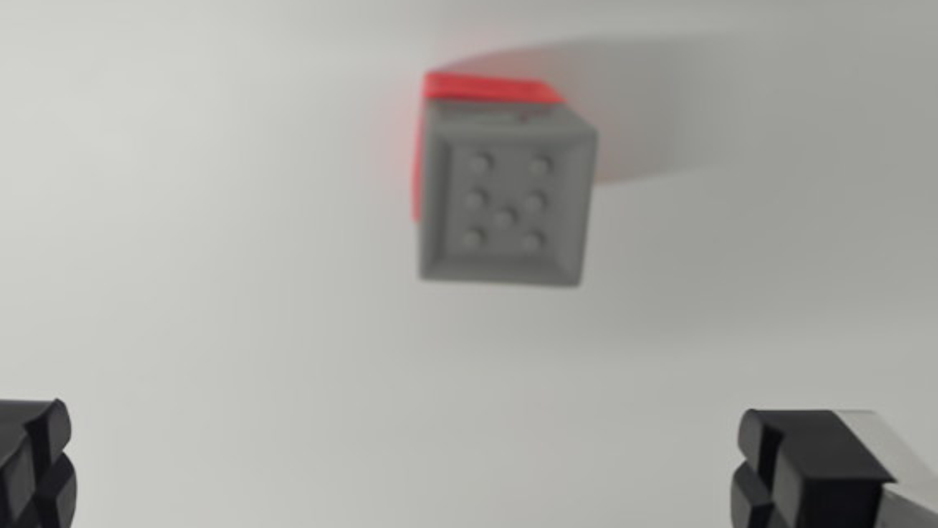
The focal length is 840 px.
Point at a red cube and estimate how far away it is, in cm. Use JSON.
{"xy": [483, 90], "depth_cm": 34.0}
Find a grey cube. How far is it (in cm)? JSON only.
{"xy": [503, 199], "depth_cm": 27.7}
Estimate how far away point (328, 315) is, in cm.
39.6
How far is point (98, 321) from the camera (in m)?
0.40
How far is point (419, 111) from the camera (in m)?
0.37
